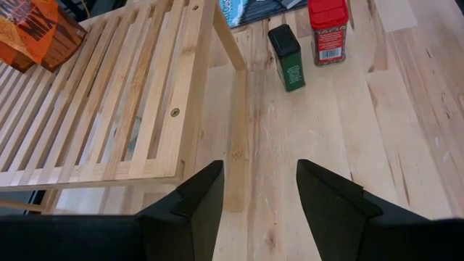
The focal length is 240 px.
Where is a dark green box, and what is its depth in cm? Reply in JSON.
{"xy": [287, 49], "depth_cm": 31.7}
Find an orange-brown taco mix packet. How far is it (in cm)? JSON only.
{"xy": [40, 33], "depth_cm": 28.9}
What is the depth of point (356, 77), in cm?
36.4
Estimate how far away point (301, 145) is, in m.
0.34
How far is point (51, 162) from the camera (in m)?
0.24
